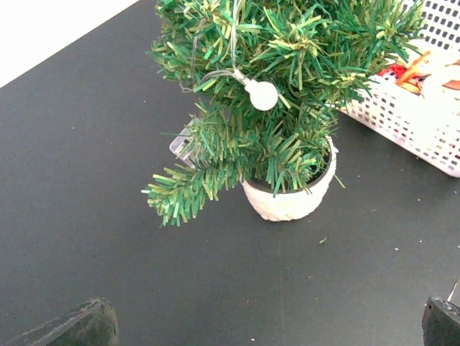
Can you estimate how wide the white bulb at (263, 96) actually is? Approximately 15 mm.
